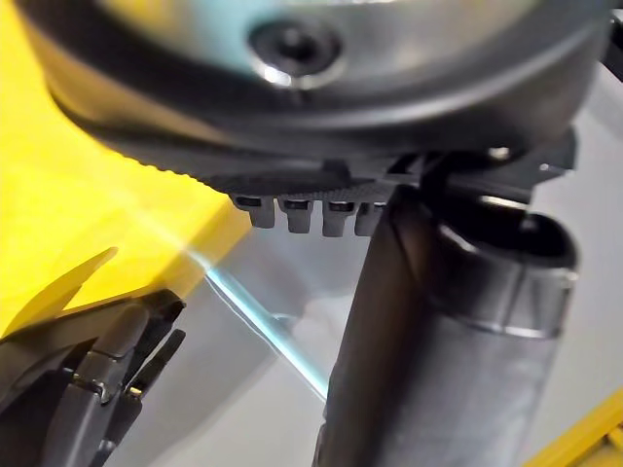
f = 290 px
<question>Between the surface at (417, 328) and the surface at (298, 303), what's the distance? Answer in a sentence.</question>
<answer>I'd say 523 millimeters.</answer>
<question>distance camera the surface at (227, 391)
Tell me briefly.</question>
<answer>604 millimeters from the camera.</answer>
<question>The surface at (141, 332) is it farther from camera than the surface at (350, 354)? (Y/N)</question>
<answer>Y</answer>
